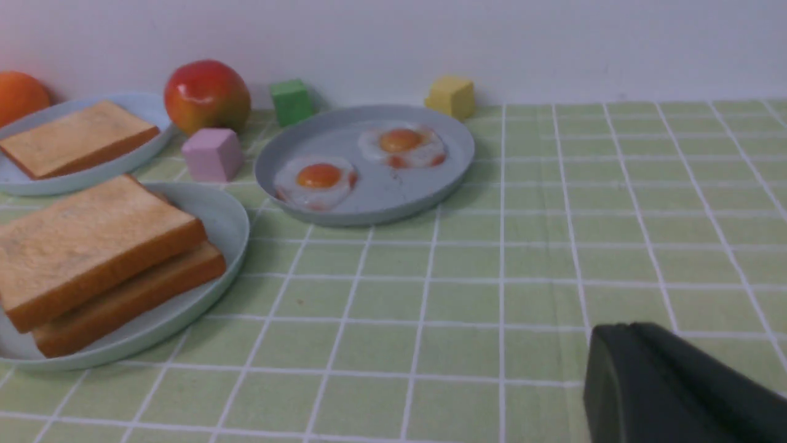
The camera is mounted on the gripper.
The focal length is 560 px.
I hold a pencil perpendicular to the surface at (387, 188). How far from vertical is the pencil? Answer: 1°
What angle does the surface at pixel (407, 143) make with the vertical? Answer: 84°
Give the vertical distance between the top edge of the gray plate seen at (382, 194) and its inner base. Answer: 16 millimeters
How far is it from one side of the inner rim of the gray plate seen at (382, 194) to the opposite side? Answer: 178 millimeters
